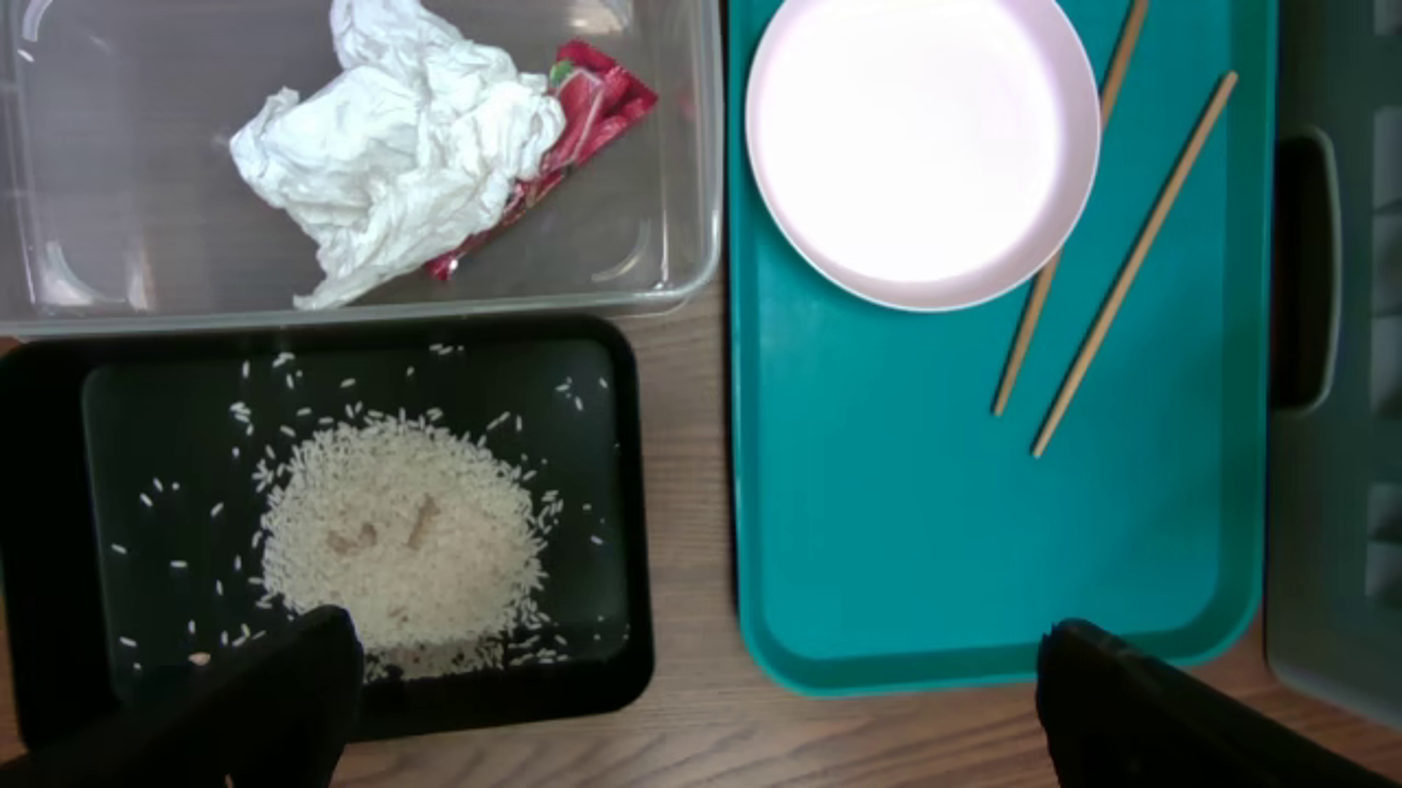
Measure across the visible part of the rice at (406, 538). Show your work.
True size ≈ 13.3 cm
Opposite edges: (287, 470), (525, 605)
Size in the image = √((525 - 287)² + (605 - 470)²) = 274 px
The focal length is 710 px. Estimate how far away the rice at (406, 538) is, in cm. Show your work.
Distance = focal length · true size / size in the image = 710 · 13.3 / 274 = 34.5 cm
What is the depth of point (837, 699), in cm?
39.0
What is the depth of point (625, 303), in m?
0.310
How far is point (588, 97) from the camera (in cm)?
32.0
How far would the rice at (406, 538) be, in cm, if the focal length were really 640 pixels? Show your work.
Distance = focal length · true size / size in the image = 640 · 13.3 / 274 = 31.1 cm
